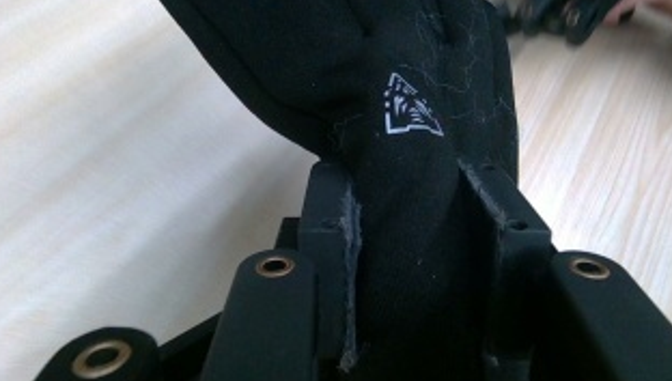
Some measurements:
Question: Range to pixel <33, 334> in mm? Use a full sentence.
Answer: Measured from the camera, pixel <33, 334> is 168 millimetres away.

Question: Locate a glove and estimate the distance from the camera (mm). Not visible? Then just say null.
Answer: <380, 100>, 96 millimetres

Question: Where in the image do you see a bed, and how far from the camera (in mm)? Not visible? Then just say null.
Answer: null

